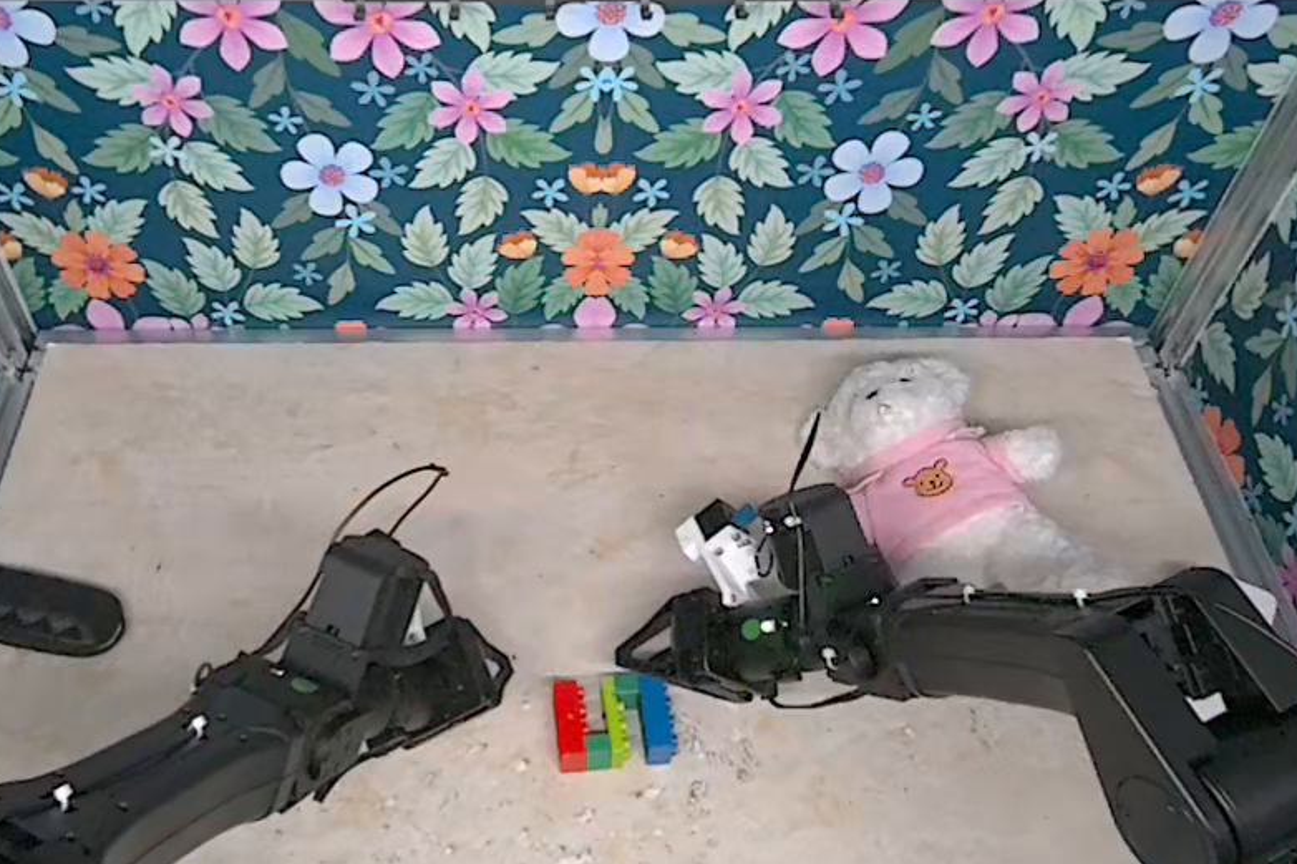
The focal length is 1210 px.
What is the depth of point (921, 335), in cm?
125.6
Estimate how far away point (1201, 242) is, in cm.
117.0
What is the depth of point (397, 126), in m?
1.076
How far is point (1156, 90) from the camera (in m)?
1.053
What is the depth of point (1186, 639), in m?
0.589
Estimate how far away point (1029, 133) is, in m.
1.085
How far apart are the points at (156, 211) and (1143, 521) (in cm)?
95.8
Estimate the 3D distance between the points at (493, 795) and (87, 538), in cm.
43.5
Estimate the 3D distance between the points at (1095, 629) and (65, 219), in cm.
96.9
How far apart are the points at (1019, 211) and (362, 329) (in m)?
0.655
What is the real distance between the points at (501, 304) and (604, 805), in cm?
52.6
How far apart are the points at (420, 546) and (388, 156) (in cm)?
35.5
